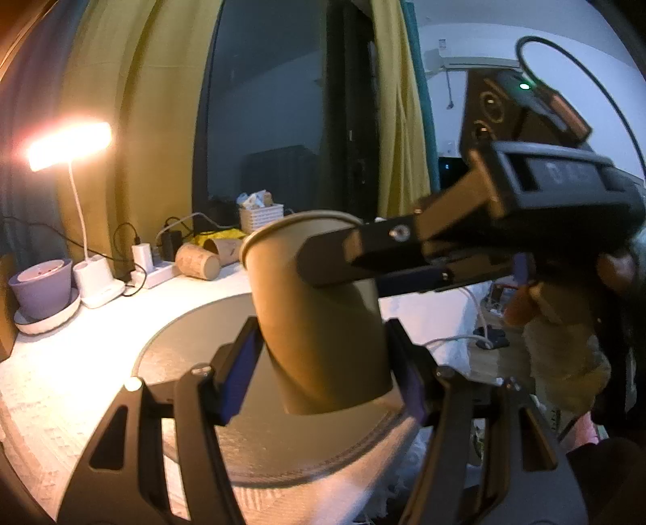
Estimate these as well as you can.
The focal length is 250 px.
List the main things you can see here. Paper cups, lamp, purple pot, round mat, curtains, grippers
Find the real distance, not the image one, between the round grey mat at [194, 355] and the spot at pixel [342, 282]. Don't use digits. twenty-four centimetres
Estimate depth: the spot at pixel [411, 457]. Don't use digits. thirteen centimetres
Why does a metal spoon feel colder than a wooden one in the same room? Metal conducts heat away from your hand faster than wood does.
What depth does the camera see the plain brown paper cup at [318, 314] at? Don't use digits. nine centimetres
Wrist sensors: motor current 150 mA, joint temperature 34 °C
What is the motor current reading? The motor current is 150 mA.
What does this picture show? A brown paper cup is held between black grippers above a table with a white cloth, with a lit lamp and yellow curtains behind it.
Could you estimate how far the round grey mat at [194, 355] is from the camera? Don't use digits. twenty-four centimetres
